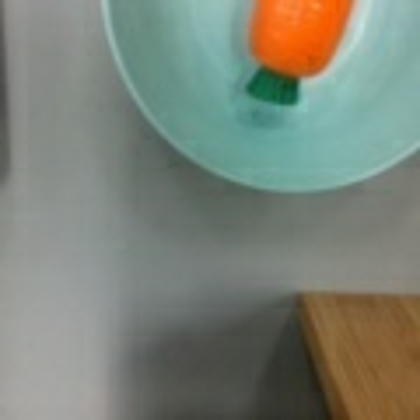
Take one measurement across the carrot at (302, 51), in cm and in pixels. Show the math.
True size ≈ 2.9 cm
Edge pixels: (252, 49), (332, 53)
Apparent size = sqrt((332 - 252)^2 + (53 - 49)^2) = 80 px
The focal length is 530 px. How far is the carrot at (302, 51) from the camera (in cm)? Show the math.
Depth = focal length * true size / apparent size = 530 * 2.9 / 80 = 19.2 cm
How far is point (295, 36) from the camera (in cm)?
18.4
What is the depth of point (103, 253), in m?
0.247
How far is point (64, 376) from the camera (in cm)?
26.9
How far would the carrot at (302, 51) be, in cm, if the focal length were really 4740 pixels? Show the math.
Depth = focal length * true size / apparent size = 4740 * 2.9 / 80 = 171.8 cm
